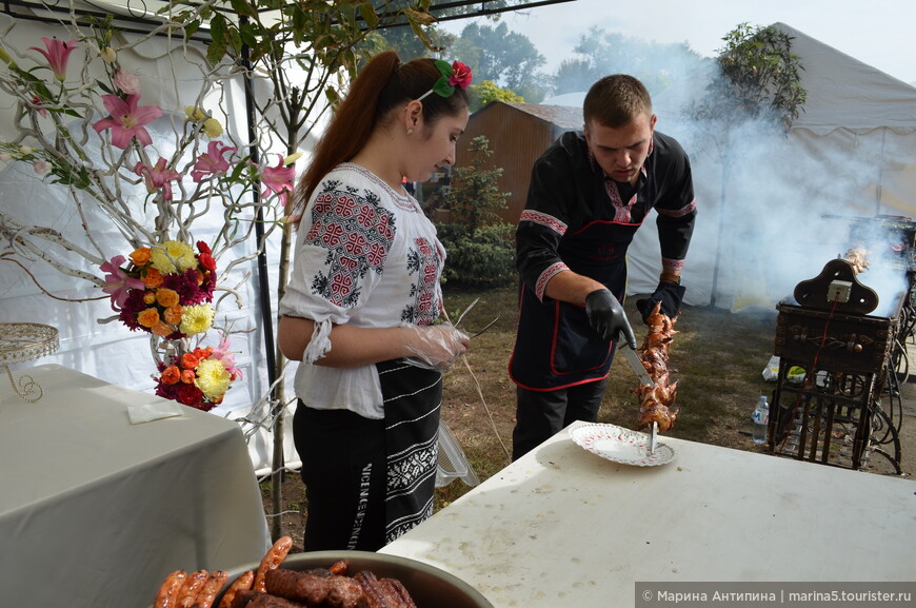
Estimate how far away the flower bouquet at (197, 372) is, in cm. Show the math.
Endpoints: (154, 377), (240, 377)
True span ~ 32.1 cm
Span in the image = 240 - 154 = 86 px
Focal length ~ 620 px
Distance from the camera = focal length * true span / span in the image = 620 * 32.1 / 86 = 231.4 cm
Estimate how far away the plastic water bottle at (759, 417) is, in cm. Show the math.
Endpoints: (761, 395), (758, 444)
True span ~ 37.2 cm
Span in the image = sqrt((761 - 758)**2 + (444 - 395)**2) = 49 px
Distance from the camera = focal length * true span / span in the image = 620 * 37.2 / 49 = 470.7 cm
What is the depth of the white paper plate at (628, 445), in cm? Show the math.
Endpoints: (569, 432), (673, 459)
True span ~ 31.1 cm
Span in the image = sqrt((673 - 569)**2 + (459 - 432)**2) = 107 px
Distance from the camera = focal length * true span / span in the image = 620 * 31.1 / 107 = 180.2 cm
